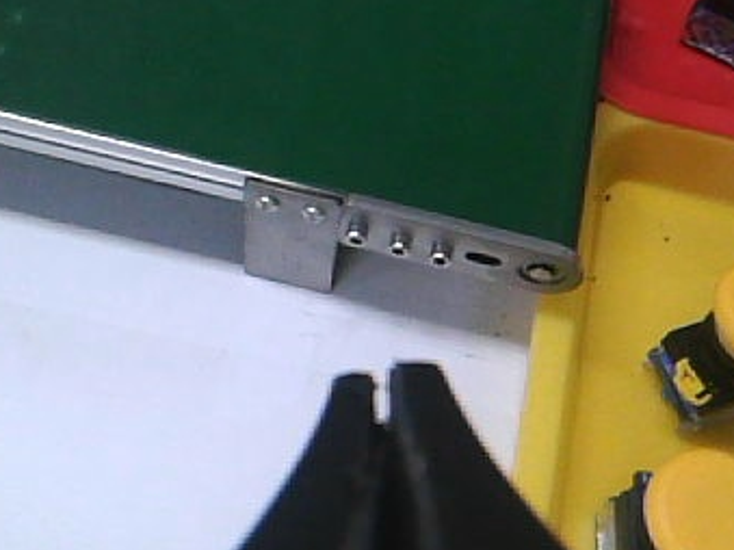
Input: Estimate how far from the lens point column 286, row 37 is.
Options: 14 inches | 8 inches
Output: 14 inches
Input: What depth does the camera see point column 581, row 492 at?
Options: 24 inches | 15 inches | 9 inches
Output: 15 inches
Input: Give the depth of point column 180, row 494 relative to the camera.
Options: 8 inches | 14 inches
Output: 14 inches
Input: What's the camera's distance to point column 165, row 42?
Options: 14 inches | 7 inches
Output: 14 inches
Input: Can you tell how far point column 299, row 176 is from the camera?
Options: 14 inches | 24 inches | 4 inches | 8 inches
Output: 14 inches
